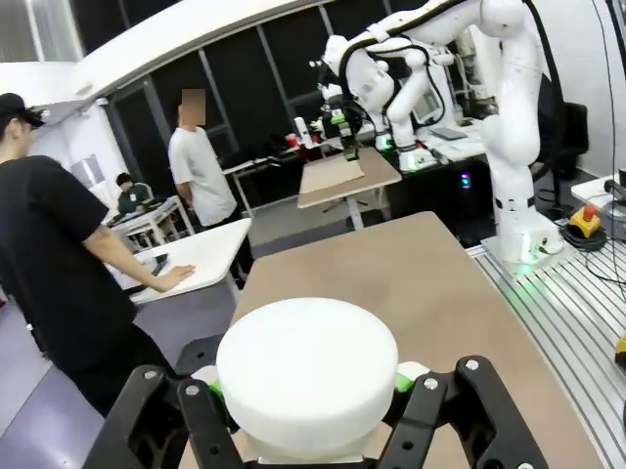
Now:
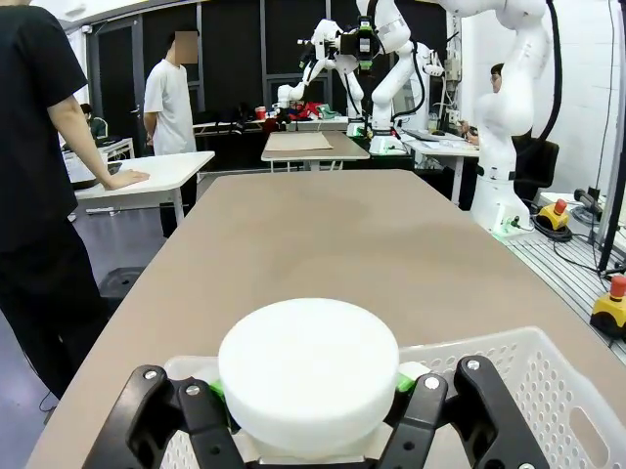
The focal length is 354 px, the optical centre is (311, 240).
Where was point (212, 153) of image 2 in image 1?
[248, 222]
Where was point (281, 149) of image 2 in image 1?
[316, 188]
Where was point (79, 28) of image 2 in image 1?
[94, 103]
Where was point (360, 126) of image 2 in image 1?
[387, 138]
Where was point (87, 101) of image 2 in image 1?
[124, 170]
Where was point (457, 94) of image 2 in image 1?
[476, 68]
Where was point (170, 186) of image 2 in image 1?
[217, 279]
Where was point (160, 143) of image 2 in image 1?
[201, 208]
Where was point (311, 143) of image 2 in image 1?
[344, 172]
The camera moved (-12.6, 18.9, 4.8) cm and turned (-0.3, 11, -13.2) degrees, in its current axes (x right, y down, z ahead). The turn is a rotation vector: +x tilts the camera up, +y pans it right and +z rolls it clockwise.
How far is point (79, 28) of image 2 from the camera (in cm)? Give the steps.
In image 1: (94, 103)
Lens distortion: too large to triangulate
Depth ≈ 367.1 cm
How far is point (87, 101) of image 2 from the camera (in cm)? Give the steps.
In image 1: (124, 170)
Lens distortion: too large to triangulate
Depth ≈ 422.5 cm
